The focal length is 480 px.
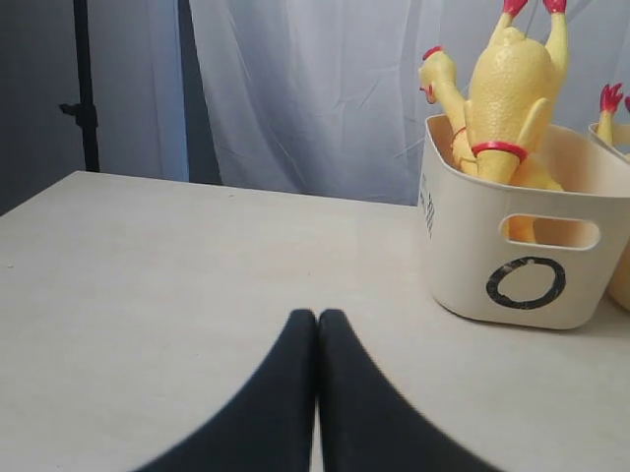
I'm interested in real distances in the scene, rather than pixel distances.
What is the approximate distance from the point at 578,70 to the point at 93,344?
73.9cm

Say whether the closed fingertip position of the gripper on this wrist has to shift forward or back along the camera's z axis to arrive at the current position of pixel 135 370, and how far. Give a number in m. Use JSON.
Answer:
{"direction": "forward", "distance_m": 0.262}

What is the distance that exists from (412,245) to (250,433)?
54.0 cm

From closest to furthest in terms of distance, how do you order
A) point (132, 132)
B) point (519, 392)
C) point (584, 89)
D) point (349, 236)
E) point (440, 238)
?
point (519, 392), point (440, 238), point (349, 236), point (584, 89), point (132, 132)

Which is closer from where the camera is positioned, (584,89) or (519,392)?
(519,392)

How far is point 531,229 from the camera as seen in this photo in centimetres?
44.1

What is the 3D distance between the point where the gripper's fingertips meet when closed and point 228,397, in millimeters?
272

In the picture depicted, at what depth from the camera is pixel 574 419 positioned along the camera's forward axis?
365 mm

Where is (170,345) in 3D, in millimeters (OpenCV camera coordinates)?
(-119, 110, 407)

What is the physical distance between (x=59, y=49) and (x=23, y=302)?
688 mm

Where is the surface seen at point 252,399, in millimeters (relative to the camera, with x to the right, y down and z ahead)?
(-10, 29, 76)

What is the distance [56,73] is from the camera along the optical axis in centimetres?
97.9

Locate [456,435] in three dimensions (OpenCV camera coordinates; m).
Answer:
(0.101, 0.156, 0.345)

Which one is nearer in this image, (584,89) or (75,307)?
(75,307)

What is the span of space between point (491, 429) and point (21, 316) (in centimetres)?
39.8

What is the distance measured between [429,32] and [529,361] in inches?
20.12

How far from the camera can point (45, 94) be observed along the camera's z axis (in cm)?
100.5

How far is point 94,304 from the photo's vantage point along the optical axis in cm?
45.0

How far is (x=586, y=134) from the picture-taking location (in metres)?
0.768

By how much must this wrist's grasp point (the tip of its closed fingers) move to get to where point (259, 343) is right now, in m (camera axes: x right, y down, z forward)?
(-0.048, 0.080, 0.297)

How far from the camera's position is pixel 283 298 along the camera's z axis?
477 mm

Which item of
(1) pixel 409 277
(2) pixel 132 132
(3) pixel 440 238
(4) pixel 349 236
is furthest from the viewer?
(2) pixel 132 132

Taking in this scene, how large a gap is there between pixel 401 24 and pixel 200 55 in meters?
0.385

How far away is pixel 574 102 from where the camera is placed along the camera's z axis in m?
0.754

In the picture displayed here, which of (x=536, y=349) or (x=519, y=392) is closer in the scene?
(x=519, y=392)

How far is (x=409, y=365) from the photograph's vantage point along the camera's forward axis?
40.5 cm

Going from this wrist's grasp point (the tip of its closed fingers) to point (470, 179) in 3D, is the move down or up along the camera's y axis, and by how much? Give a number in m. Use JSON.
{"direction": "up", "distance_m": 0.061}
